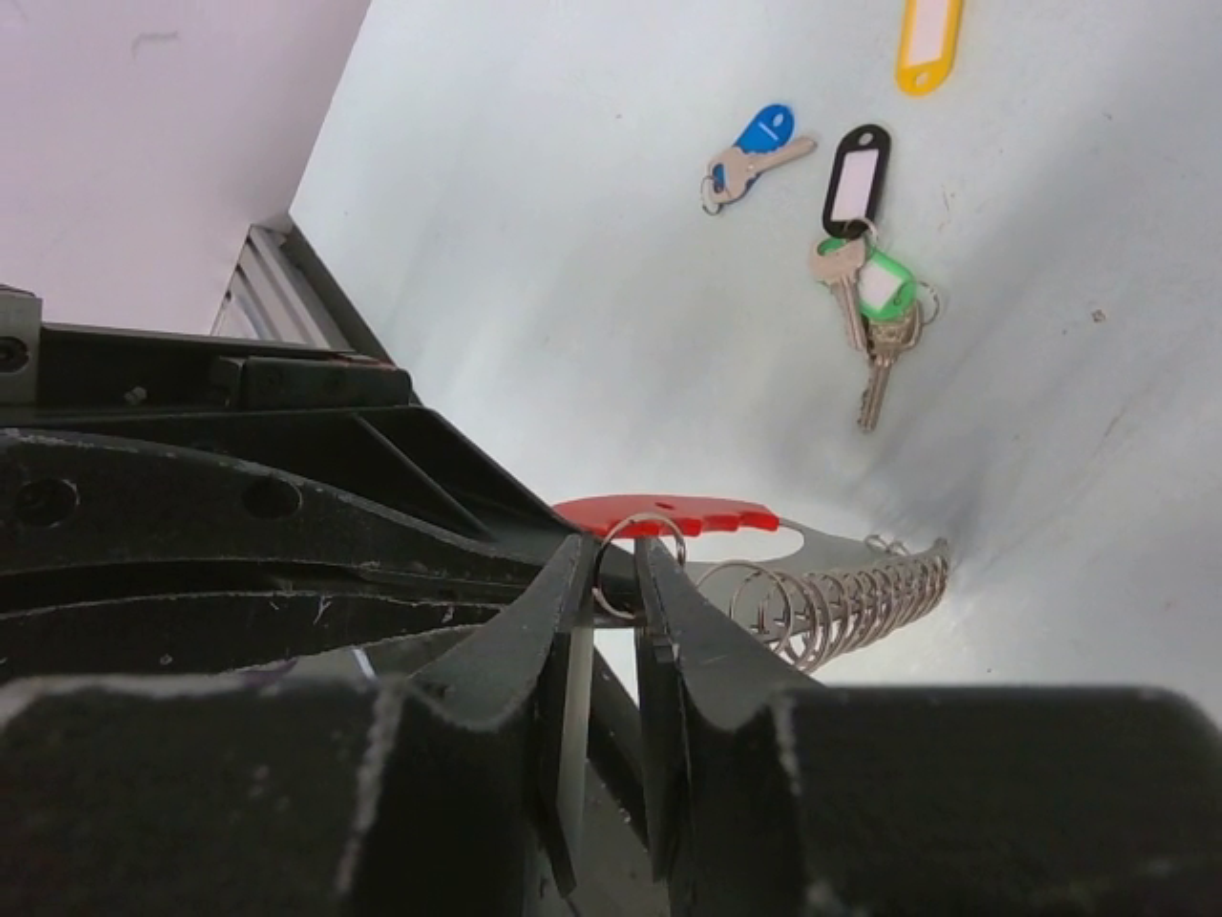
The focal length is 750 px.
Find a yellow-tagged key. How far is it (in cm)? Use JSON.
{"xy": [923, 58], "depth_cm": 28.6}
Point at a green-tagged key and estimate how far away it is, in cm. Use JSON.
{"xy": [884, 281], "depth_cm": 28.9}
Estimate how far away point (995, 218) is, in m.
0.267
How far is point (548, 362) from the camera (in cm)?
41.6
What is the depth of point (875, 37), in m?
0.302
